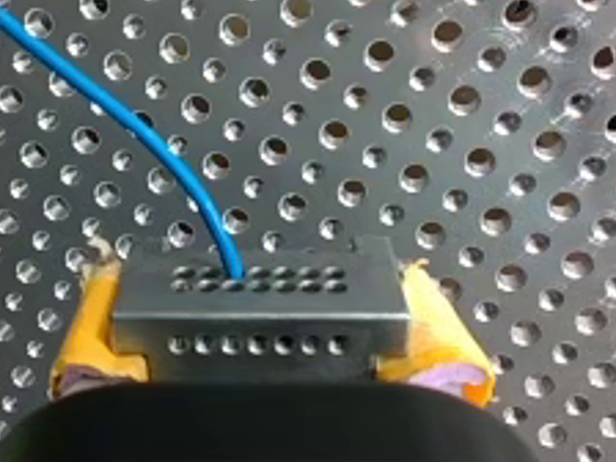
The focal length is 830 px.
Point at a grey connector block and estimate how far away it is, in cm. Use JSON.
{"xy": [295, 323], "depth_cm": 11.3}
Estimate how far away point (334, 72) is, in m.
0.251
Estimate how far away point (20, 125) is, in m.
0.277
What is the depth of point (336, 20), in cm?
24.6
